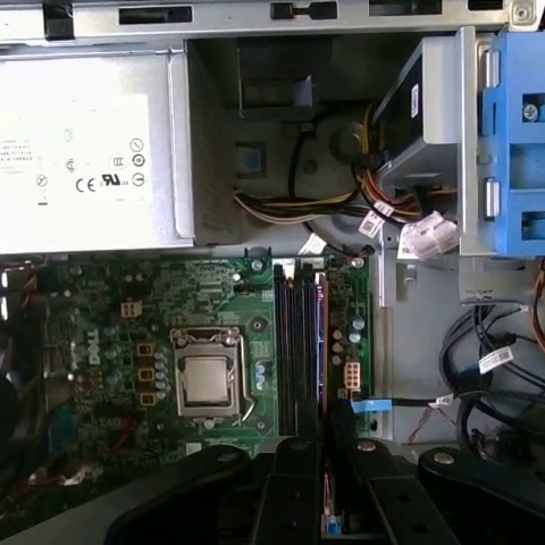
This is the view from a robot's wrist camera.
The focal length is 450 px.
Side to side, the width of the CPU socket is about 1.9 in.
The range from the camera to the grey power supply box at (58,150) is 7.0 in.
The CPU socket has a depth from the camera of 12.8 in.
